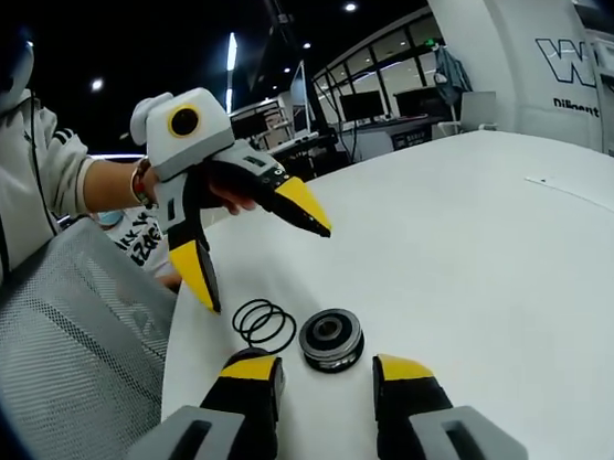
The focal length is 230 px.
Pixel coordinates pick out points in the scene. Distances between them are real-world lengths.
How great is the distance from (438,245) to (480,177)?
0.238 m

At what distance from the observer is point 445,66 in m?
1.512

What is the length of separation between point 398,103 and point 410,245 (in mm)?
3551

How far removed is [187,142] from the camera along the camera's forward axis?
0.548 ft

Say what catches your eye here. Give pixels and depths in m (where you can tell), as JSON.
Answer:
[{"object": "wheel", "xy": [331, 339], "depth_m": 0.132}, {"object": "rings", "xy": [266, 322]}, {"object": "grey mesh chair", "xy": [56, 353]}]

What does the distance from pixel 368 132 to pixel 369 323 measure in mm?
2213

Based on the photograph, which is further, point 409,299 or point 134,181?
point 134,181

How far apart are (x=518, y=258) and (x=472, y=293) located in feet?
0.227

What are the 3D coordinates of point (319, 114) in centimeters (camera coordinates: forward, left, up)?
(70.4, -3.7, 38.3)

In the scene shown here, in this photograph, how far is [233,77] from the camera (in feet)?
11.241

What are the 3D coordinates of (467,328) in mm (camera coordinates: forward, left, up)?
(118, -106, -63)

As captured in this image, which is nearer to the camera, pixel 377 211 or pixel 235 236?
pixel 377 211

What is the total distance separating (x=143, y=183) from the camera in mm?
220

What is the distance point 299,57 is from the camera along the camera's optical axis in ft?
1.864

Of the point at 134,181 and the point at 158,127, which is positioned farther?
the point at 134,181

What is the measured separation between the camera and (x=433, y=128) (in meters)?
1.870

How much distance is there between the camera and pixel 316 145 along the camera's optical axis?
2.382 ft

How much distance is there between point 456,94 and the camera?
1633 millimetres
